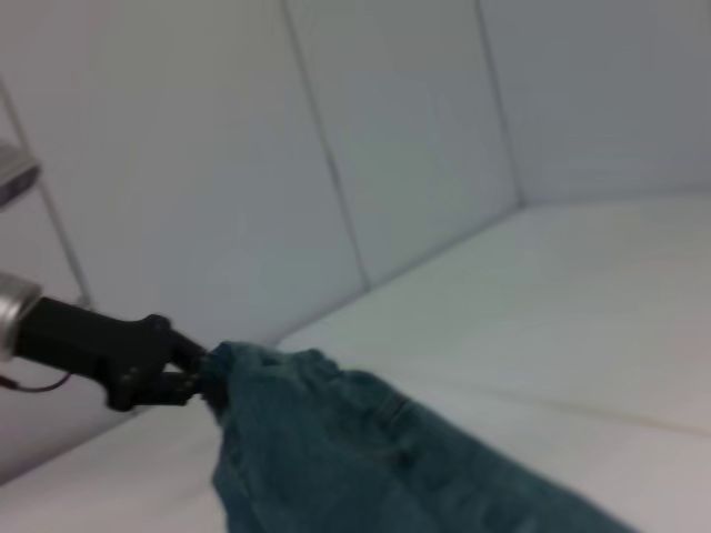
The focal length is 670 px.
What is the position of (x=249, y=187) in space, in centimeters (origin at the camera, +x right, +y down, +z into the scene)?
(-15.3, -11.1, 91.5)

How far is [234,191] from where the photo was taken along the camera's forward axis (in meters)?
0.903

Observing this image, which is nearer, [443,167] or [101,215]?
[101,215]

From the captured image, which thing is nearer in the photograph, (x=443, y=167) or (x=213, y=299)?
(x=213, y=299)

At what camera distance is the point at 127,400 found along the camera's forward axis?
1.614 ft

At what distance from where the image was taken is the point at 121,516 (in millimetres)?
589

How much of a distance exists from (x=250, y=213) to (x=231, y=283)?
9.9 centimetres

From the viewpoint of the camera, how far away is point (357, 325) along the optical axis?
0.903m

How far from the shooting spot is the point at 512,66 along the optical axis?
3.693 feet

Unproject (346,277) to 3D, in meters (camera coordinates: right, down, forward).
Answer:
(-0.025, 0.013, 1.016)

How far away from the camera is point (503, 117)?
3.861 ft

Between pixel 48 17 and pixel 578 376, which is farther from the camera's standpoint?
pixel 48 17

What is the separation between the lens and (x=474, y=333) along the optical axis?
29.36 inches

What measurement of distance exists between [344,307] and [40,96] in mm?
486

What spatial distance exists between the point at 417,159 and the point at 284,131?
240 mm

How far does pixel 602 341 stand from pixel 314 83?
1.811 feet

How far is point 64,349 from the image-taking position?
1.596 ft
